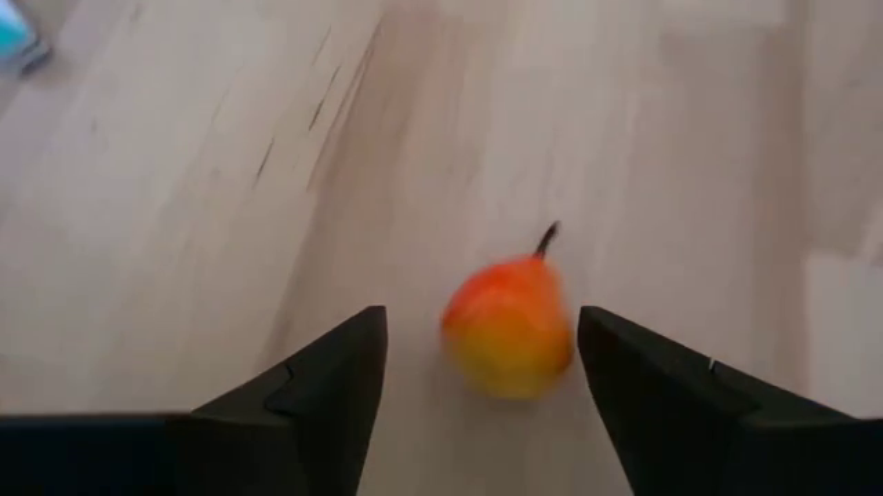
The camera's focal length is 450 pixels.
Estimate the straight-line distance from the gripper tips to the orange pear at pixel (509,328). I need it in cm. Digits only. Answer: 1.4
